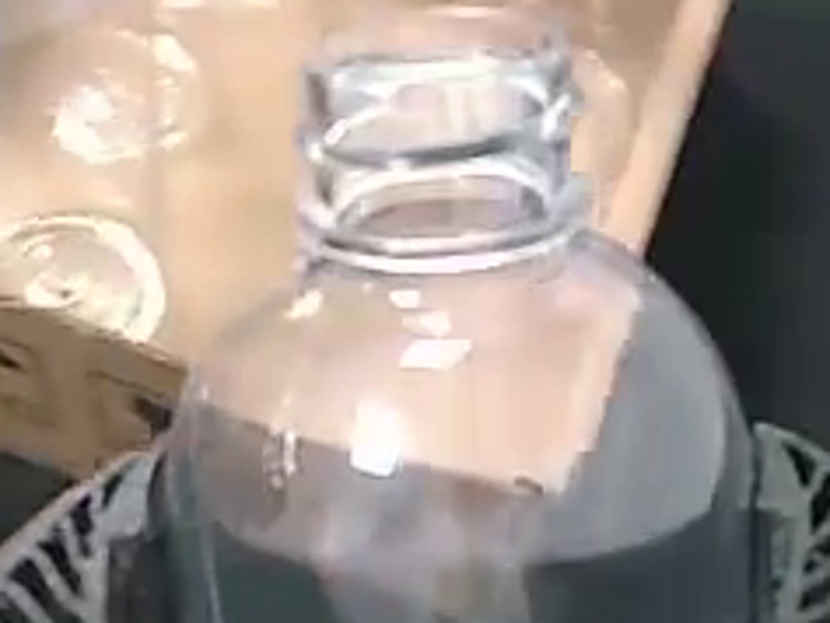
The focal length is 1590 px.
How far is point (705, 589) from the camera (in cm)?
11.3
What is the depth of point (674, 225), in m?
0.307
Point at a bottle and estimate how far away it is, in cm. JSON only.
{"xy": [453, 481], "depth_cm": 10.6}
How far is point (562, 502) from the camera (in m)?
0.106
